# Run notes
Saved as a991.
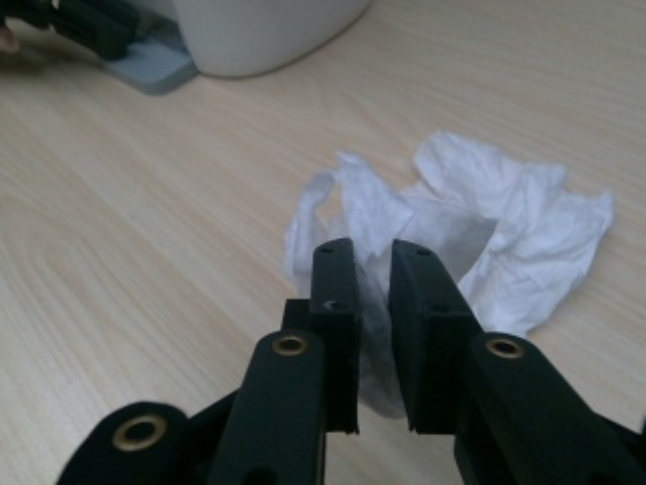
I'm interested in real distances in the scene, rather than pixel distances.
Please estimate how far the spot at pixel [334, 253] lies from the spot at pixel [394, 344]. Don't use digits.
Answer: twenty-four millimetres
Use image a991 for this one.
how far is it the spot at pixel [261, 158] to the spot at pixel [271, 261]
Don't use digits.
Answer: seventy millimetres
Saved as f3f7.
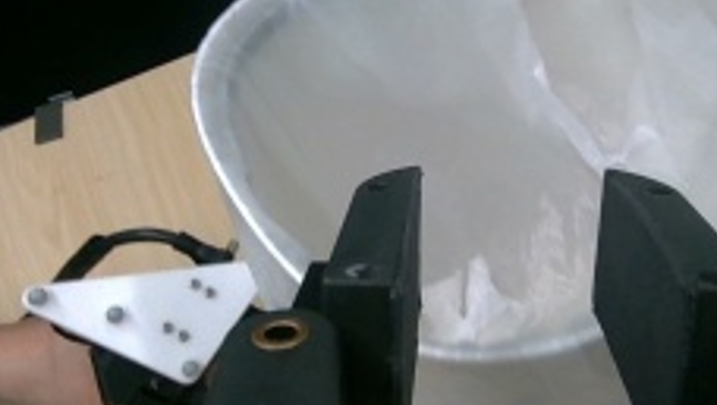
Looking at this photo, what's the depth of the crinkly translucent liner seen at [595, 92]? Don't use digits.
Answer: three hundred fifteen millimetres
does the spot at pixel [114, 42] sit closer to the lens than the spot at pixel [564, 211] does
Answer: no
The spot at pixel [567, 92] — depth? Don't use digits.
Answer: three hundred thirteen millimetres
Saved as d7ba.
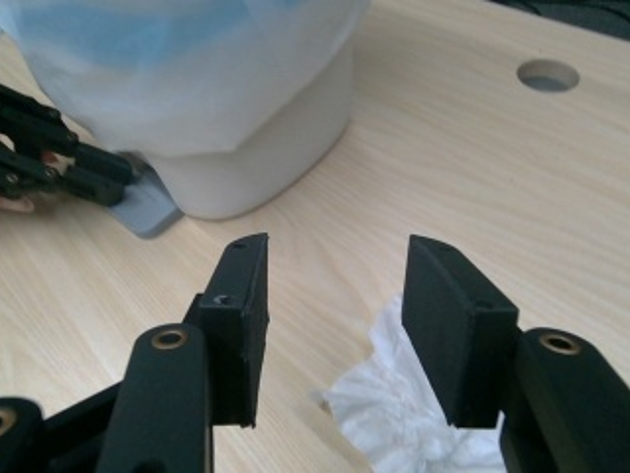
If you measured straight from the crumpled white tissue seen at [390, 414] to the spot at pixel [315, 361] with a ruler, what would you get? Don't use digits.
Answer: fifty-one millimetres
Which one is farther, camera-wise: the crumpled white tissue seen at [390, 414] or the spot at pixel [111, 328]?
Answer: the spot at pixel [111, 328]
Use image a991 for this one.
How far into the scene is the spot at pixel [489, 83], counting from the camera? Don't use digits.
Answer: two hundred eighty millimetres
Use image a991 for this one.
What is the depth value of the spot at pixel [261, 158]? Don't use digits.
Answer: two hundred forty-six millimetres
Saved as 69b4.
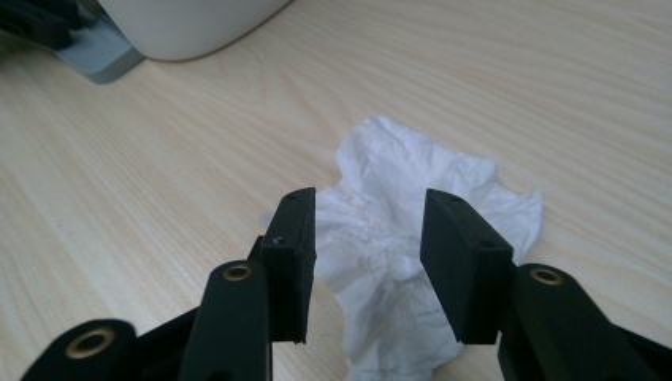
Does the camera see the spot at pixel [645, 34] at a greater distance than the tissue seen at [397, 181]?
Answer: yes
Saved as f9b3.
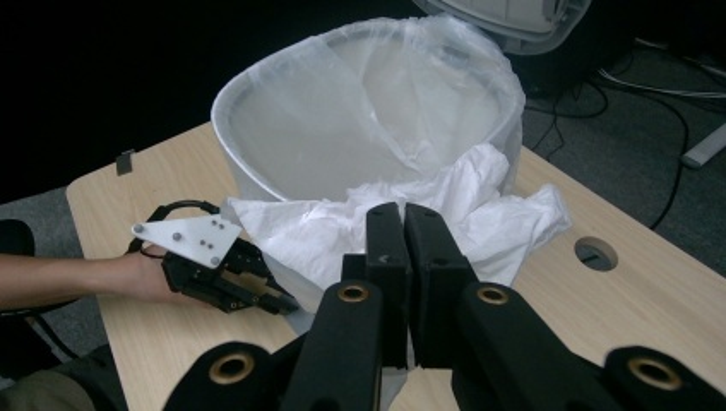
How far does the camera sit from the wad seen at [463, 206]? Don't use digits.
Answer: one hundred thirty-seven millimetres
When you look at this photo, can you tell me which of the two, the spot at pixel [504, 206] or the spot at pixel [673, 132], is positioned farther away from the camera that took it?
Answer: the spot at pixel [673, 132]
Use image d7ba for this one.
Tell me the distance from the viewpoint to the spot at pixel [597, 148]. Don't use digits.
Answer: three hundred twenty-two millimetres
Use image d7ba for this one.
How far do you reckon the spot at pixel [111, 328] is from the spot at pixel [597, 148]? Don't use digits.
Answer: three hundred sixty-three millimetres
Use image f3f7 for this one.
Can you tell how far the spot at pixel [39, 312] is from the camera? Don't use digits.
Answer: two hundred seventy-four millimetres
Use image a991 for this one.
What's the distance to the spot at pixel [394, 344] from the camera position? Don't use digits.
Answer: ninety-three millimetres
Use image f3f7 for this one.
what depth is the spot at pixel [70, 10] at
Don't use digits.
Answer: one thousand two hundred twenty-five millimetres
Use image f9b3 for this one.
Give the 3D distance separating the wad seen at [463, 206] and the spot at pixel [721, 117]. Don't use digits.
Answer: two thousand one hundred fifty-three millimetres
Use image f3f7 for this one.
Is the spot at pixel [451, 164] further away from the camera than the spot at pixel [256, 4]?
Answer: yes
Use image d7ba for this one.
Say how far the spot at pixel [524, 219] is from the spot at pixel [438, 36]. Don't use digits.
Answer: two hundred thirty-one millimetres
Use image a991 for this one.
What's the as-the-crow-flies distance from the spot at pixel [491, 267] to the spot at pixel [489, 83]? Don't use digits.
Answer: one hundred fifty-four millimetres
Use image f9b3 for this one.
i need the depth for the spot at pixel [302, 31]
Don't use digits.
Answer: one thousand three hundred thirty-two millimetres
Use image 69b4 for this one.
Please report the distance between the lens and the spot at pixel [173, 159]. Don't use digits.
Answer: one hundred ninety-two millimetres
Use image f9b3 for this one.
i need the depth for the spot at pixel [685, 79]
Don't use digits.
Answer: one thousand seven hundred ninety-one millimetres
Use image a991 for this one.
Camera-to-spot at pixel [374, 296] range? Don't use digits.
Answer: one hundred six millimetres
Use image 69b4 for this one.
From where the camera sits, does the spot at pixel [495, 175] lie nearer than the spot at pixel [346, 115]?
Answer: yes
